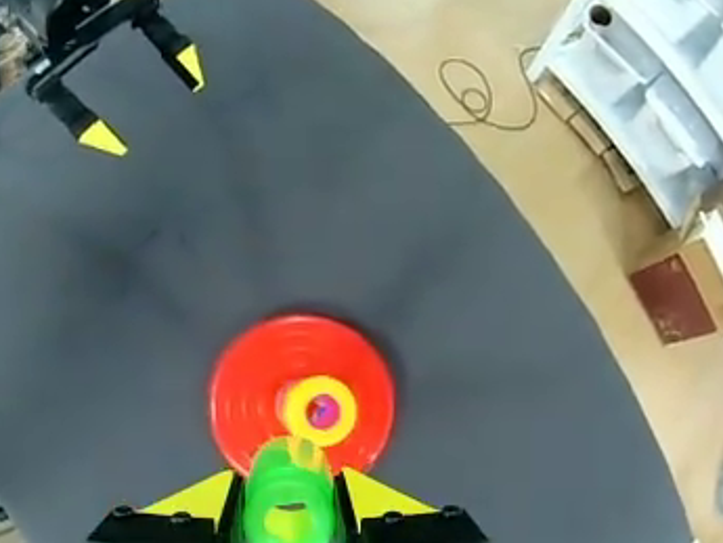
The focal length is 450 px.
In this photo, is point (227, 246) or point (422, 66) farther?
point (422, 66)

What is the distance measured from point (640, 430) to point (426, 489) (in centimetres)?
28.9

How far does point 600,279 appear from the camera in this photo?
1.375 m

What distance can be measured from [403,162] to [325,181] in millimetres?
92

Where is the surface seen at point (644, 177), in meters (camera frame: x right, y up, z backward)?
(1.068, 0.375, -1.395)

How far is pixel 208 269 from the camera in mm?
426

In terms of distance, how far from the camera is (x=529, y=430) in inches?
16.81

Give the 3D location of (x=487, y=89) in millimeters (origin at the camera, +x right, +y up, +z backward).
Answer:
(482, 686, -1522)

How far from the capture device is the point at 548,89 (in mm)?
1559

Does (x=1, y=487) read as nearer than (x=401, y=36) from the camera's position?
Yes

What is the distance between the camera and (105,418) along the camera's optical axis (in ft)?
1.211

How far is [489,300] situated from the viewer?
45.9cm

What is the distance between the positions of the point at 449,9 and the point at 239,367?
181.9cm

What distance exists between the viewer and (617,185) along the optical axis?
1499 mm

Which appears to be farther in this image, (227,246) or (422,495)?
(227,246)

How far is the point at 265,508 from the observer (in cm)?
9.8

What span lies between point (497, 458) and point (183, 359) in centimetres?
33.4

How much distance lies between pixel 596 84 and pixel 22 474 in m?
1.963

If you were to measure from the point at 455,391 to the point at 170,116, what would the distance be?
0.442 m

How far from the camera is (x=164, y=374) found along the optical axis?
391mm

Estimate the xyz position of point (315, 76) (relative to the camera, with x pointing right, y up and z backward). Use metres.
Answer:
(-0.051, 0.242, -0.510)
